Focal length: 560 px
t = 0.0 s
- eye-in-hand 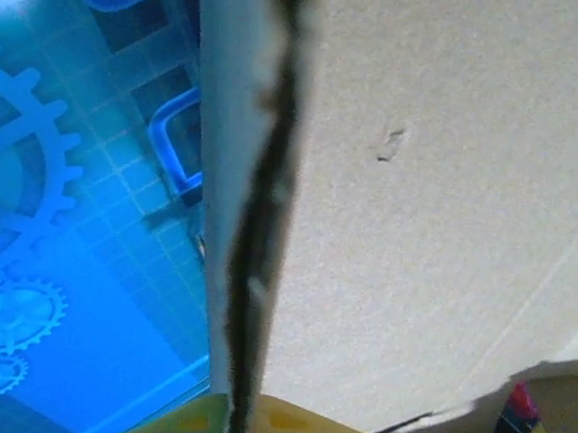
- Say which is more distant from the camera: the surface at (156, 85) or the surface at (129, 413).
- The surface at (129, 413)
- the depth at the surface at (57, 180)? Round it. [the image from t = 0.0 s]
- Around 48 centimeters
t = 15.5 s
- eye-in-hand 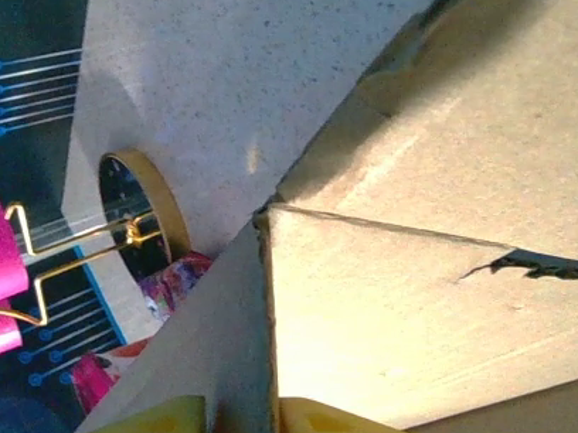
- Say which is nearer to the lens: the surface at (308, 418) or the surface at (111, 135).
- The surface at (308, 418)
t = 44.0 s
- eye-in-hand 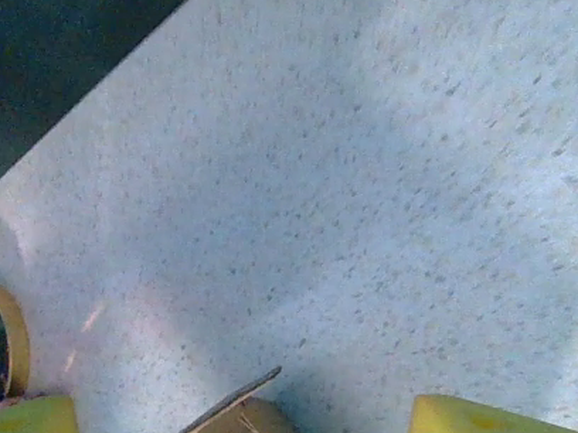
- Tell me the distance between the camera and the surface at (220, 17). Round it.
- Around 42 centimeters
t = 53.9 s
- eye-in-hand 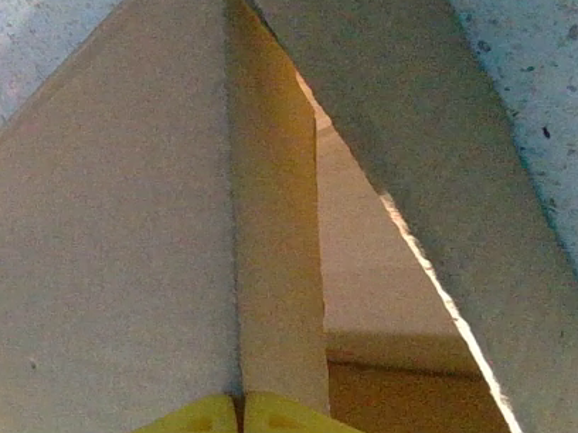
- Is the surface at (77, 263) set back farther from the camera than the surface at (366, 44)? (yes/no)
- Yes
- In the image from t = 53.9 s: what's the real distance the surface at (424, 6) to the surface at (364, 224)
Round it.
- Around 8 centimeters
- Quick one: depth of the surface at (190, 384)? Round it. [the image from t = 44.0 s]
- Around 42 centimeters
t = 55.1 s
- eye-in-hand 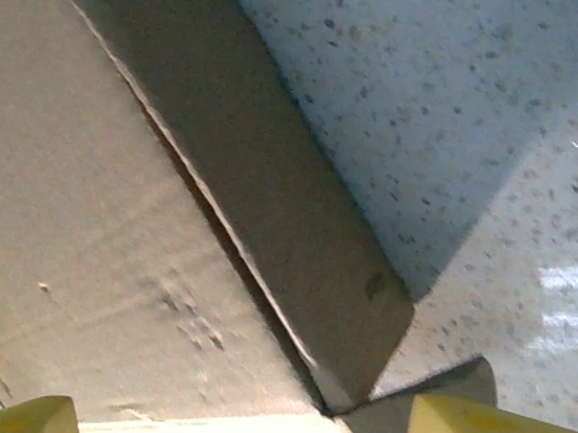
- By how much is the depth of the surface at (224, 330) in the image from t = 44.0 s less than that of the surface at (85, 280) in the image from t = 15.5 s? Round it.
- 46 centimeters
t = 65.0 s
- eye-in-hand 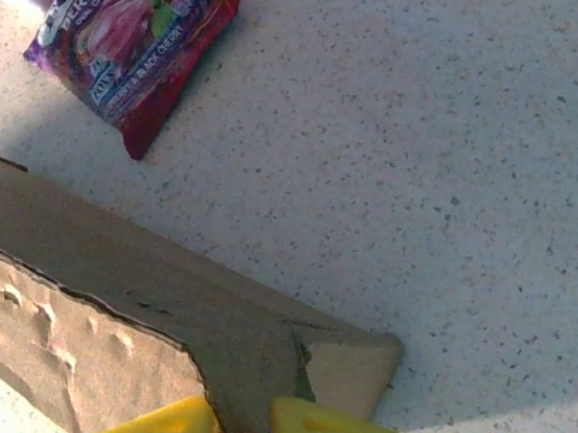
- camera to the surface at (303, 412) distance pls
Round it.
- Around 8 centimeters
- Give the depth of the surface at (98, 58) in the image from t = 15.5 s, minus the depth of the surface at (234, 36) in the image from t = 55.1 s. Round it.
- 32 centimeters
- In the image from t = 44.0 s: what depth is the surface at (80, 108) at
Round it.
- Around 51 centimeters
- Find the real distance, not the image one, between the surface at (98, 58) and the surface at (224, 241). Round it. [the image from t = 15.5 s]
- Around 22 centimeters
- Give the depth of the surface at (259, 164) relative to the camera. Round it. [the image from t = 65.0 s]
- Around 33 centimeters
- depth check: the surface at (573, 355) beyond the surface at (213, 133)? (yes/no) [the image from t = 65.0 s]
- No
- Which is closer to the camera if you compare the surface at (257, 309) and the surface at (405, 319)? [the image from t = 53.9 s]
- The surface at (257, 309)
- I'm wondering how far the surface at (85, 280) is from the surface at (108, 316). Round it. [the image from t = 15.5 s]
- Around 7 centimeters
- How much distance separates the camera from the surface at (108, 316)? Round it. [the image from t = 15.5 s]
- Around 86 centimeters
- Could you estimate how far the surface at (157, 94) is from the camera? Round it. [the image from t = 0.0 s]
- Around 48 centimeters
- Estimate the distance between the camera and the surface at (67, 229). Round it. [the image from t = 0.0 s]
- Around 52 centimeters
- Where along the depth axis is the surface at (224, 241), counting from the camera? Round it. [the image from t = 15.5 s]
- Around 42 centimeters
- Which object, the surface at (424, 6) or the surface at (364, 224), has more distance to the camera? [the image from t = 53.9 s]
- The surface at (364, 224)
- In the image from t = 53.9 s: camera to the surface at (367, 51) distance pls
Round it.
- Around 11 centimeters
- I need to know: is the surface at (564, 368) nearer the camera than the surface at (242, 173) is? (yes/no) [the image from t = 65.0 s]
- Yes
